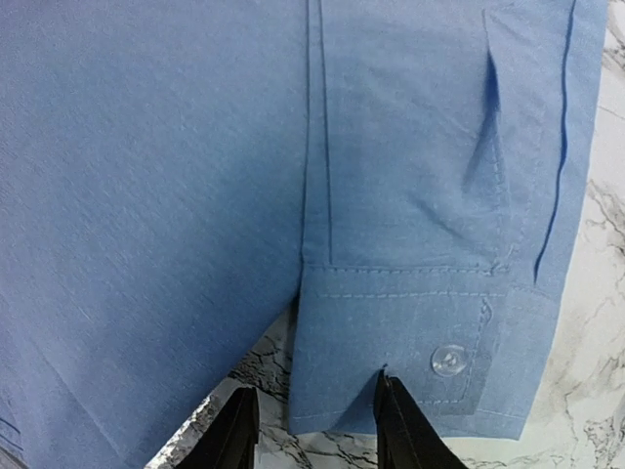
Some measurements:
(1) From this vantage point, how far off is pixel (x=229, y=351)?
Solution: Along the camera's viewing axis, pixel (x=229, y=351) is 3.6 inches out.
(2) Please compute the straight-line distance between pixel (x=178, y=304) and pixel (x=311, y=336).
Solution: Straight-line distance, pixel (x=178, y=304) to pixel (x=311, y=336): 1.6 inches.
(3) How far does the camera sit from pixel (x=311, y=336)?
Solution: The distance from the camera to pixel (x=311, y=336) is 3.8 inches.
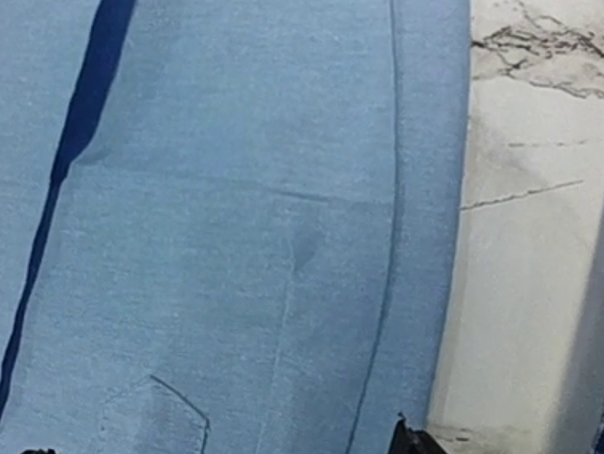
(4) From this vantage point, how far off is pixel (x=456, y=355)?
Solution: Along the camera's viewing axis, pixel (x=456, y=355) is 5.2 inches out.
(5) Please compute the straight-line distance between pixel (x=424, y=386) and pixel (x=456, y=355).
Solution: Straight-line distance, pixel (x=424, y=386) to pixel (x=456, y=355): 0.4 inches.
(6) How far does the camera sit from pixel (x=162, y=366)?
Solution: The distance from the camera to pixel (x=162, y=366) is 5.7 inches.
